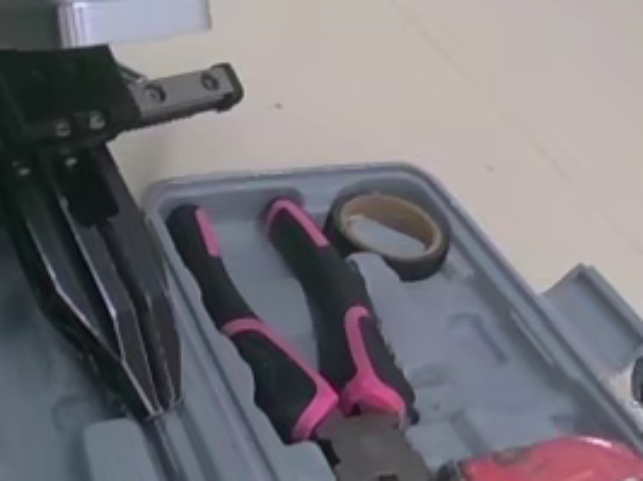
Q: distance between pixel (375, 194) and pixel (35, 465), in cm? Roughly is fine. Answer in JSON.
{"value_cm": 17}
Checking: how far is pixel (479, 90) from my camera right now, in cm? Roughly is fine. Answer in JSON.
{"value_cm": 48}
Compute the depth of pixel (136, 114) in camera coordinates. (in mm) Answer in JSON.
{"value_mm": 251}
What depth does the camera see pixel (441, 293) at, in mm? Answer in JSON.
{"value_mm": 331}
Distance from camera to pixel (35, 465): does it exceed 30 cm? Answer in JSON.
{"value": false}
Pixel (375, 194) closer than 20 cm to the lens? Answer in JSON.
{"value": false}
